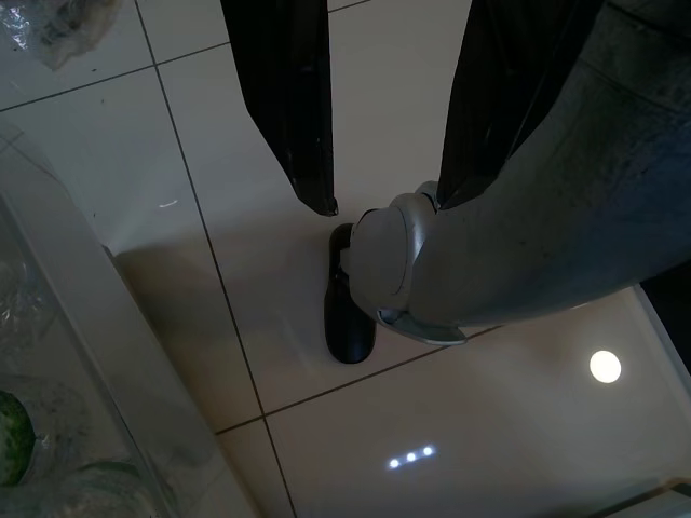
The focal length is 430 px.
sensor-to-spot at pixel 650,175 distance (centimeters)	11
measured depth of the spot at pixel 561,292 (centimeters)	15
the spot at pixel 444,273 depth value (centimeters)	21
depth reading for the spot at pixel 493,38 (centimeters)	7
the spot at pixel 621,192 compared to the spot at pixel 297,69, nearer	spot at pixel 297,69
